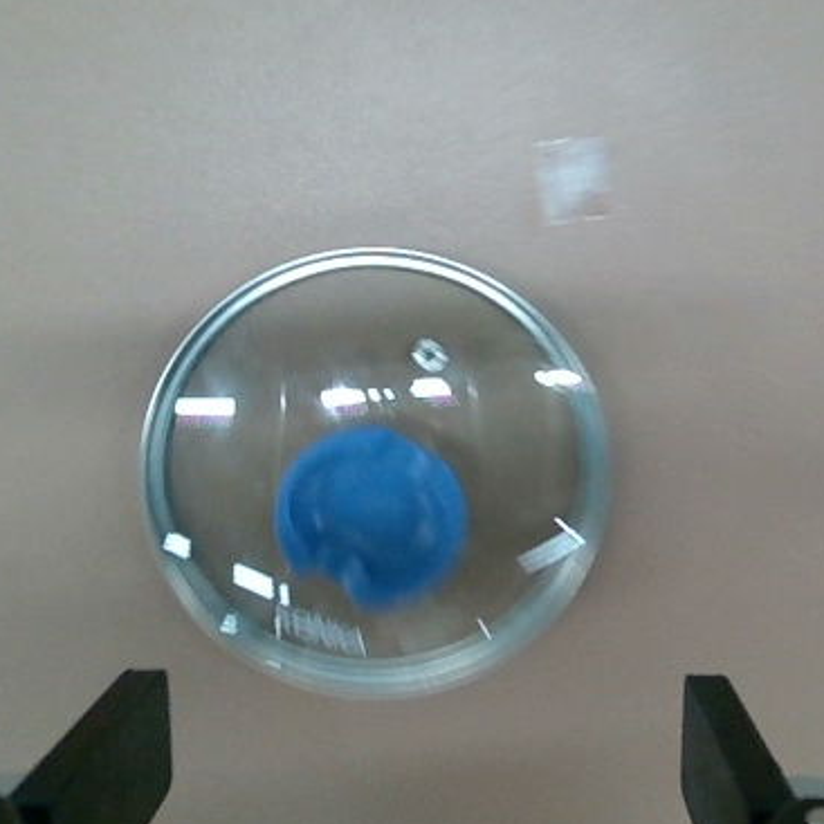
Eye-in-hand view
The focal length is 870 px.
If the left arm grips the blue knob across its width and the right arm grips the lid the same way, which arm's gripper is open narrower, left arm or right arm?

Left arm

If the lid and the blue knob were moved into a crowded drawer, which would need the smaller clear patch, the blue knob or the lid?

The blue knob

